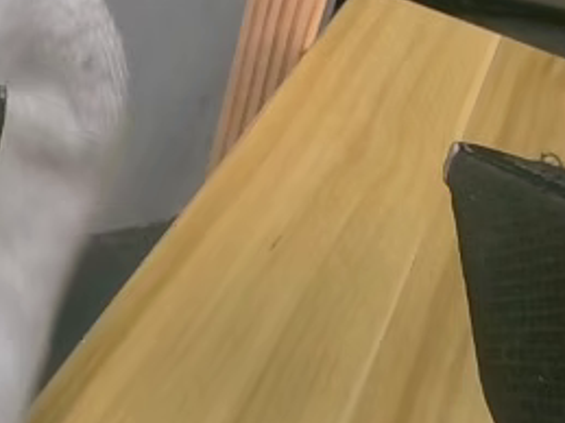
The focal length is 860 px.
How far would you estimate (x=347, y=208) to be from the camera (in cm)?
45.7

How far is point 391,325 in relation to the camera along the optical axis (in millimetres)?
402

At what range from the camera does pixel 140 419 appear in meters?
0.349

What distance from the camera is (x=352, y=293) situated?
413 millimetres

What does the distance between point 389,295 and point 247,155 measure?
11.4 cm

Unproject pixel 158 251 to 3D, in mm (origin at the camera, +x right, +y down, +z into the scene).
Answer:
(-61, 19, 415)

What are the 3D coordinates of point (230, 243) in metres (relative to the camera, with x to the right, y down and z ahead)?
(-0.027, 0.015, 0.426)

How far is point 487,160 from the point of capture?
102mm

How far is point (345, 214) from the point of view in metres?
0.452

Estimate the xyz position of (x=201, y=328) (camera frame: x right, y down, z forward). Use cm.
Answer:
(-3.7, 5.0, 38.6)

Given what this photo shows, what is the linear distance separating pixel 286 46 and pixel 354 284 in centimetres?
26.4

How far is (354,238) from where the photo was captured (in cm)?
44.1

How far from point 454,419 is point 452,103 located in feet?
0.745

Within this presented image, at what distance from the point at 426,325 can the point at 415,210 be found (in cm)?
7.7

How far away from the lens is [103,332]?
37.1 cm

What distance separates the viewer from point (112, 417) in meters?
0.347
